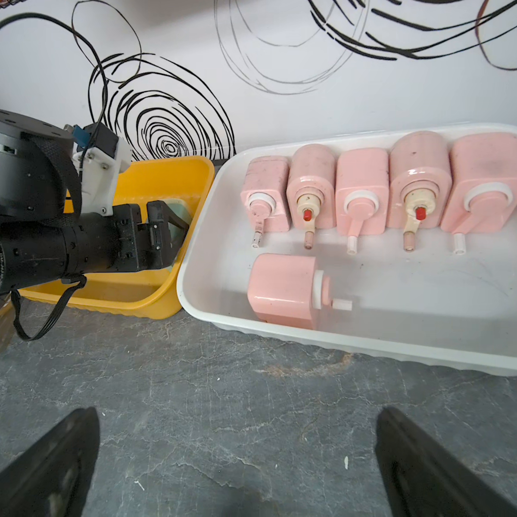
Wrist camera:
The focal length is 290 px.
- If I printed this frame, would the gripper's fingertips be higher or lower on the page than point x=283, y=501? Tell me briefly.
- In the frame, the gripper's fingertips appear higher than point x=283, y=501.
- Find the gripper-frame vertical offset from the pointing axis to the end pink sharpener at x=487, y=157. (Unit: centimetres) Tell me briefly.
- 4.5 cm up.
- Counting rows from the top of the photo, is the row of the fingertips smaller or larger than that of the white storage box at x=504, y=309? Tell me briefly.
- The row number is larger for the fingertips.
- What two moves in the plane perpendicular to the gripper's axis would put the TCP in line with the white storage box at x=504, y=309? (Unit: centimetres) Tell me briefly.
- It's 25.3 cm right and 7.5 cm down.
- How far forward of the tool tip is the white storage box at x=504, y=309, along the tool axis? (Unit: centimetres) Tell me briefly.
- About 16.3 cm.
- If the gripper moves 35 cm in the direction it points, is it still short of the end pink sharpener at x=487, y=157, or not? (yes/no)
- no
